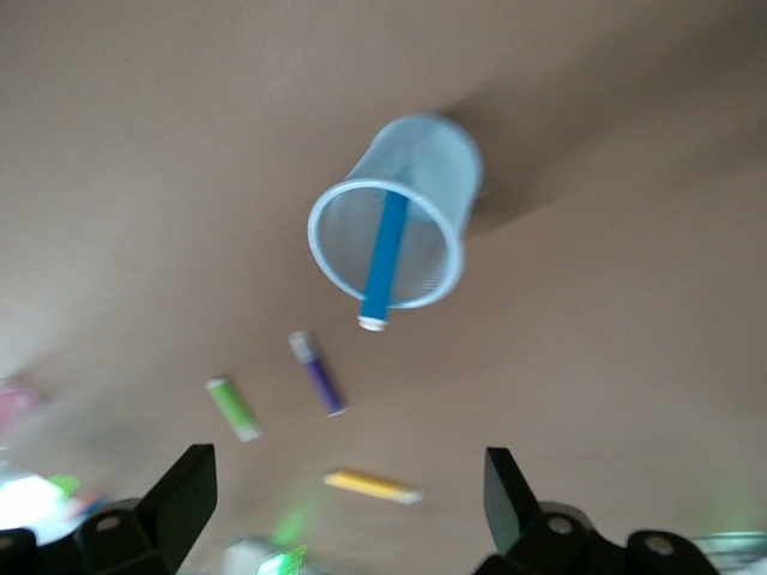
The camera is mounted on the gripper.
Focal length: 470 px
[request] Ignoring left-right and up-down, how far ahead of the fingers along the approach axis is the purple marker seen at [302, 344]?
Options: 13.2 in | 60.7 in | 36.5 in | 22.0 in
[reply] 13.2 in
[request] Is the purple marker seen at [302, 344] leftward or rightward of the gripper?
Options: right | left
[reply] left
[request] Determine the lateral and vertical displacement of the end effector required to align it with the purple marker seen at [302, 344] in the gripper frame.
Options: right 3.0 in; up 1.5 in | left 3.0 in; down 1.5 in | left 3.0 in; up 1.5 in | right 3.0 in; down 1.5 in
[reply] left 3.0 in; down 1.5 in
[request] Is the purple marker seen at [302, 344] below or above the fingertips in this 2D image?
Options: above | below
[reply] above
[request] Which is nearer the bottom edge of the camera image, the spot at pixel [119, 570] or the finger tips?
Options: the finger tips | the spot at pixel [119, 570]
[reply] the spot at pixel [119, 570]
